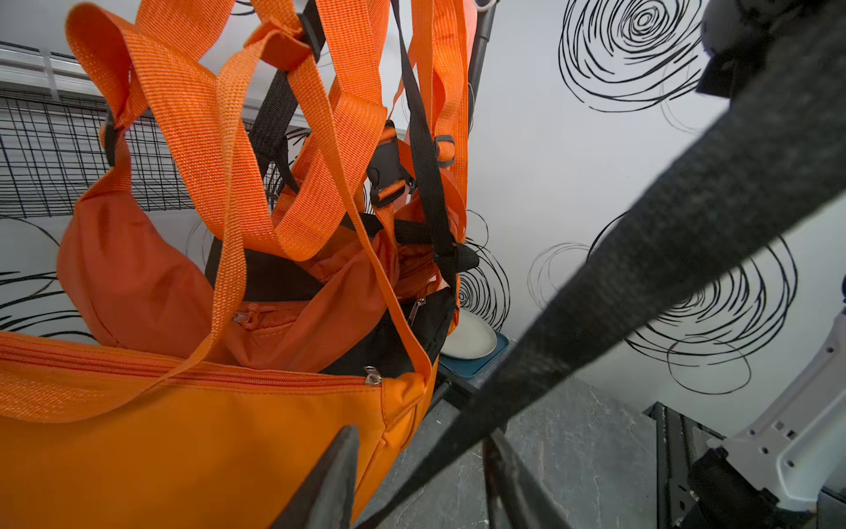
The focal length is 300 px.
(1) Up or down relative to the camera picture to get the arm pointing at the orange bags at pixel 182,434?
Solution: Down
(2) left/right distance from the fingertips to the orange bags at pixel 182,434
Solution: Left 13.5 cm
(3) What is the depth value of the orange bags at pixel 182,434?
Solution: 16.7 cm
